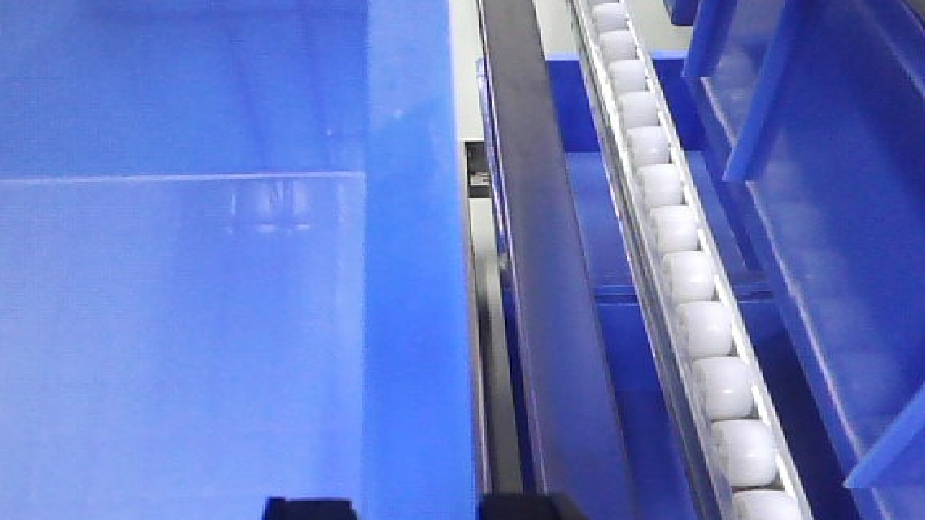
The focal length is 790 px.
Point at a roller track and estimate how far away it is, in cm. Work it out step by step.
Position in the image: (707, 375)
Opposite edges: (662, 376), (750, 346)
Span in pixels = sqrt((750 - 662)^2 + (376 - 346)^2) = 93 px
True span ≈ 4.9 cm
Depth = focal length * true span / span in pixels = 790 * 4.9 / 93 = 41.6 cm
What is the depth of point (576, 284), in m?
0.37
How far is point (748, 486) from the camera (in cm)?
36.5
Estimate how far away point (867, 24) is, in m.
0.32
